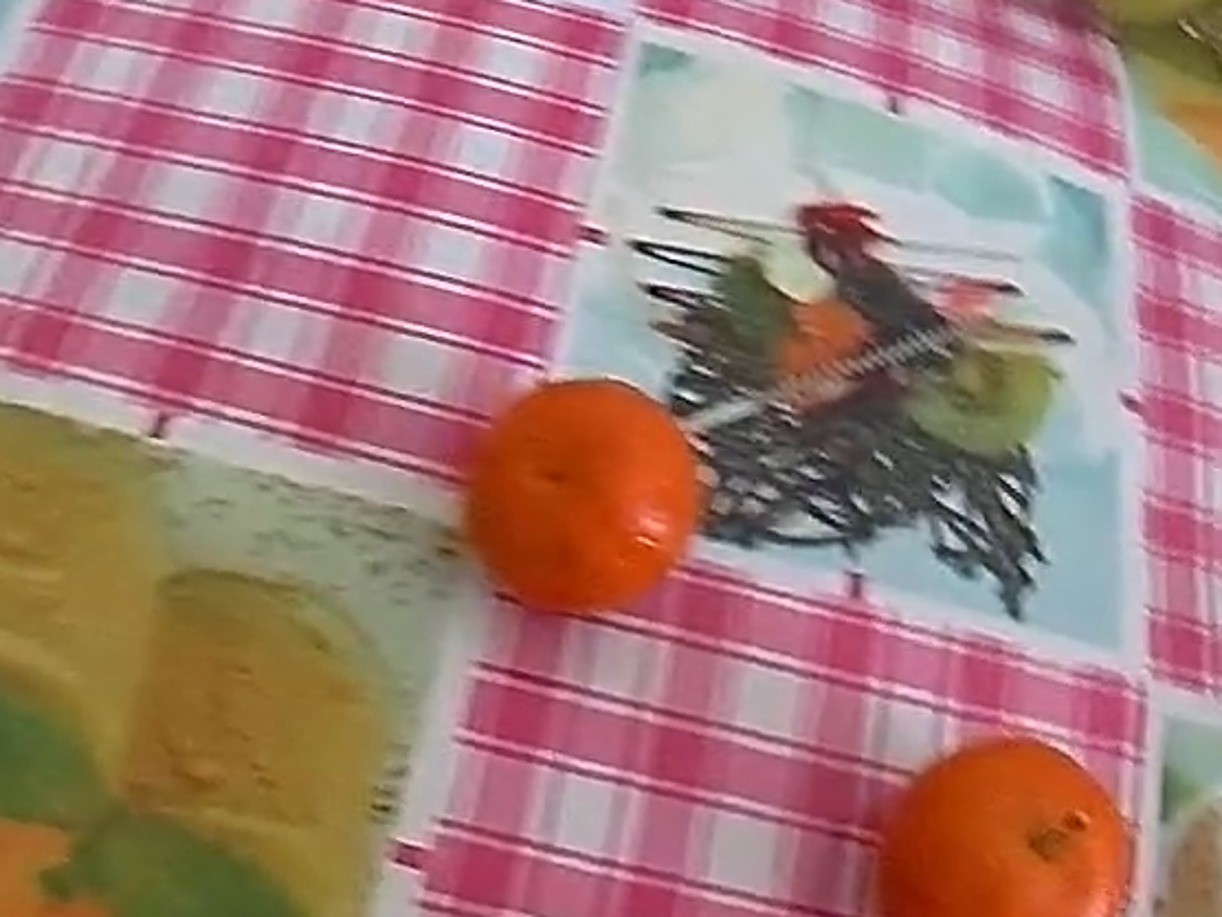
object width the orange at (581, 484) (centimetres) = 4
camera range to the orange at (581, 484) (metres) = 0.20
